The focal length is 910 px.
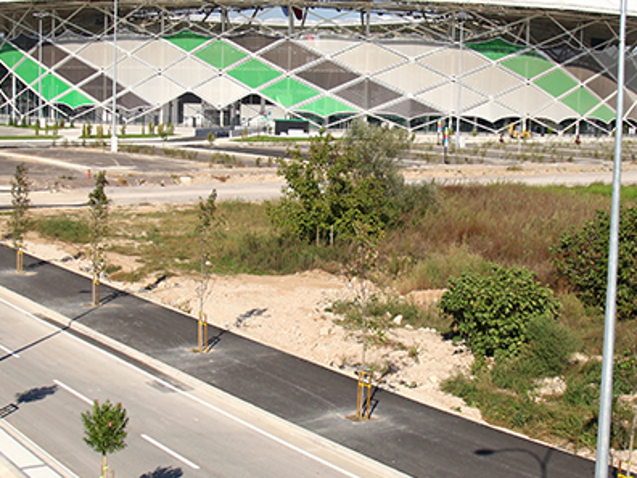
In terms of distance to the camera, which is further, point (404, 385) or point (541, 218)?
point (541, 218)

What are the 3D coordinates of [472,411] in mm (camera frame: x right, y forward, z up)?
(2957, 17392, -3295)

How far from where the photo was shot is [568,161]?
72440 millimetres

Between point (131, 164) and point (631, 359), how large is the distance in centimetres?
4875

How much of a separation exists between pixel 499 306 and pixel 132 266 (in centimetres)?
1465

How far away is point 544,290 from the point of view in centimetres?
2096

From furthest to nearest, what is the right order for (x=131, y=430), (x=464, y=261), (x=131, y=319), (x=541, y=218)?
(x=541, y=218) → (x=464, y=261) → (x=131, y=319) → (x=131, y=430)

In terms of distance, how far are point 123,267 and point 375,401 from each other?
14757 millimetres

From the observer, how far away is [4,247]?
33.7 metres

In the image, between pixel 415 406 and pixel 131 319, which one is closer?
pixel 415 406

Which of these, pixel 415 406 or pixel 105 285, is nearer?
pixel 415 406

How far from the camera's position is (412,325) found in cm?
2376

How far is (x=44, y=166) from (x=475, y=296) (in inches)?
1786

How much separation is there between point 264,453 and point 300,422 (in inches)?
60.1

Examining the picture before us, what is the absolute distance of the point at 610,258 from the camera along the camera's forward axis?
23.1ft

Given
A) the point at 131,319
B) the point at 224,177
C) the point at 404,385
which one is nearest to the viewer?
the point at 404,385

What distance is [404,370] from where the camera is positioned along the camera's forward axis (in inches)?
784

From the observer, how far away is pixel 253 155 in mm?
71736

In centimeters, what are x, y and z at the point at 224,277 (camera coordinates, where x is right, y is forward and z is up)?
(-303, 2955, -124)

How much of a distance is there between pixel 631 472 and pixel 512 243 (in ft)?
60.5

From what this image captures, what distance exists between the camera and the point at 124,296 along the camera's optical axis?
86.8 ft

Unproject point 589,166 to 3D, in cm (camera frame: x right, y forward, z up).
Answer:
(2086, 6881, 557)

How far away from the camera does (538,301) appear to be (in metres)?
20.5
